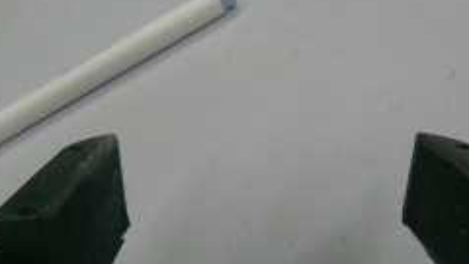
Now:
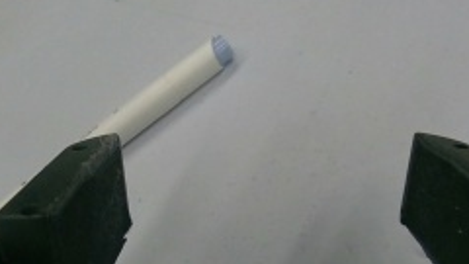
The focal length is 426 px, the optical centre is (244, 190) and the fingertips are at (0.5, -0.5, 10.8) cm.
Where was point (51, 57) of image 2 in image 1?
out of view
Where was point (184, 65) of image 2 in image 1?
[193, 2]
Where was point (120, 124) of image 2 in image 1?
[129, 46]
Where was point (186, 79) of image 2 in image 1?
[193, 16]
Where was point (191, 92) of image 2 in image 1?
[195, 29]
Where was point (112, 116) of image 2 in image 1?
[123, 39]
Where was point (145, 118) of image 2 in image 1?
[152, 45]
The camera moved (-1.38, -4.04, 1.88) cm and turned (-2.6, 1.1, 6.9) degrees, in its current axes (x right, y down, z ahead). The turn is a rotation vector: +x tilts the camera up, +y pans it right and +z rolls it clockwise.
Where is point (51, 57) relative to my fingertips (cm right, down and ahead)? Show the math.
In image 1: out of view, so can't triangulate
Estimated depth: about 21.7 cm
Right of the camera = (x - centre x) * depth / focal length = (51 - 244) * 21.7 / 426 = -9.8 cm
Down from the camera = (y - centre y) * depth / focal length = (57 - 190) * 21.7 / 426 = -6.8 cm
From the fingertips = (right, down, depth) - fingertips = (-9.8, -6.8, 21.7) - (0.5, -0.5, 10.8) = (-10.3, -6.3, 10.9) cm
Between the fingers? no
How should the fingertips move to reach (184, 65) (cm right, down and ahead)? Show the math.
In image 1: (193, 2)
Lens distortion: small
Without the rotation = (193, 2) rotated by (2.6, -1.1, -6.9) degrees = (160, -14)
Shift in y = -14 - 65 = -79 px
Pixels from centre = -14 - 190 = -204 px
Depth = (focal length * move down - pixels from centre * move ahead) / shift = (426 * (-4.04) - (-204) * 1.88) / (-79) = (-1721.04 - (-383.52)) / (-79) = -1337.52 / (-79) = 16.9 cm
Right of the camera = (x - centre x) * depth / focal length = (184 - 244) * 16.9 / 426 = -2.4 cm
Down from the camera = (y - centre y) * depth / focal length = (65 - 190) * 16.9 / 426 = -5.0 cm
From the fingertips = (right, down, depth) - fingertips = (-2.4, -5.0, 16.9) - (0.5, -0.5, 10.8) = (-2.9, -4.5, 6.1) cm
Between the fingers? no
